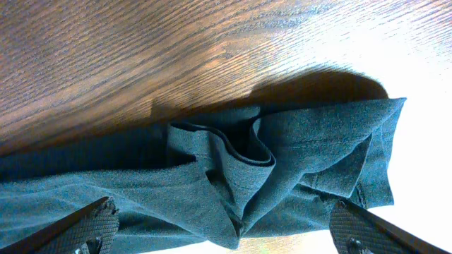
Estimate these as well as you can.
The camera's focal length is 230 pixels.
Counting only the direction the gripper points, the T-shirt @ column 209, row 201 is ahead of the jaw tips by 6.1 cm.
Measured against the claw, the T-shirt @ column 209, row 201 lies left.
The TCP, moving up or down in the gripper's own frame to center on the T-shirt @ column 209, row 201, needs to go 5.2 cm down.
